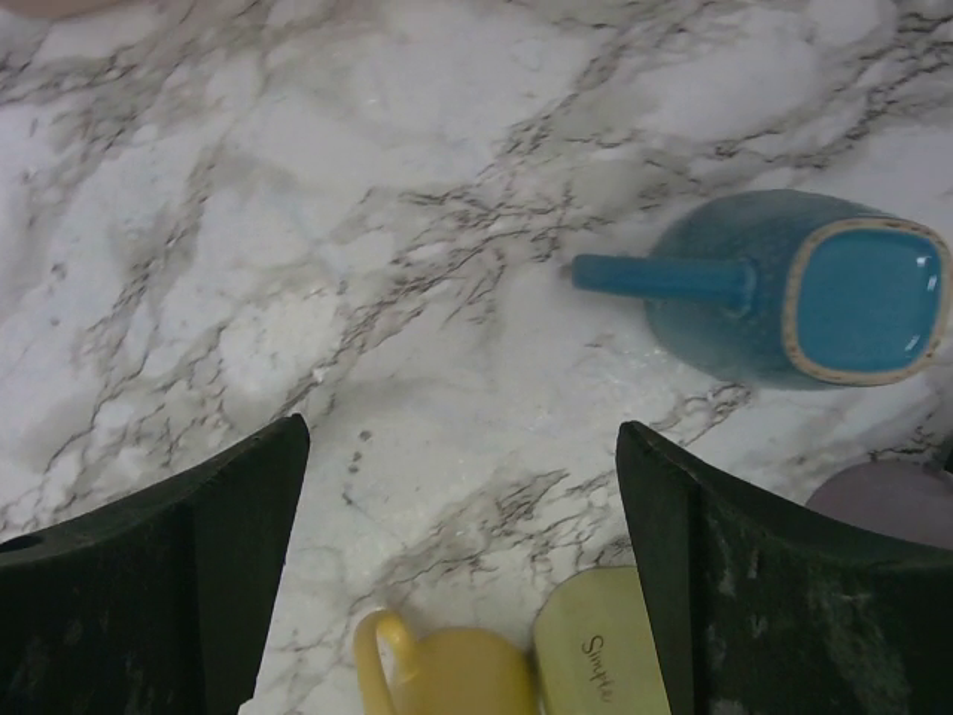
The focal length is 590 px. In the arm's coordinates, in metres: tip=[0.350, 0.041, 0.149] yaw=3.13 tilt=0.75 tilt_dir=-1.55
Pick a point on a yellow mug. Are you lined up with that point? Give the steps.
Yellow mug: pixel (462, 671)
Going straight down, the gripper lands at: (480, 367)
Gap right in the picture ≈ -0.011 m
Gap up in the picture ≈ -0.144 m
Picture right, in the arm's axes = (cos(yaw), sin(yaw)) = (cos(3.13), sin(3.13)) = (-1.000, 0.012)
Picture up, in the arm's axes = (-sin(yaw), cos(yaw)) = (-0.012, -1.000)
Move = gap right · picture right + gap up · picture up = -0.011 · (-1.000, 0.012) + (-0.144) · (-0.012, -1.000) = (0.013, 0.144) m
New position = tip + move = (0.350, 0.041) + (0.013, 0.144) = (0.363, 0.185) m
Length of the move = √(0.013² + 0.144²) = 0.145 m
Lined up (within 0.02 m)? 0.145 ≥ 0.02, so no
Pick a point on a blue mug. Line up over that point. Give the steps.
Blue mug: pixel (779, 289)
Going straight down, the gripper lands at: (480, 367)
Gap right in the picture ≈ 0.095 m
Gap up in the picture ≈ 0.035 m
Picture right, in the arm's axes = (cos(yaw), sin(yaw)) = (cos(3.13), sin(3.13)) = (-1.000, 0.012)
Picture up, in the arm's axes = (-sin(yaw), cos(yaw)) = (-0.012, -1.000)
Move = gap right · picture right + gap up · picture up = 0.095 · (-1.000, 0.012) + 0.035 · (-0.012, -1.000) = (-0.095, -0.034) m
New position = tip + move = (0.350, 0.041) + (-0.095, -0.034) = (0.255, 0.007) m
Length of the move = √((-0.095)² + (-0.034)²) = 0.101 m
Lined up before moving (within 0.02 m)? 0.101 ≥ 0.02, so no
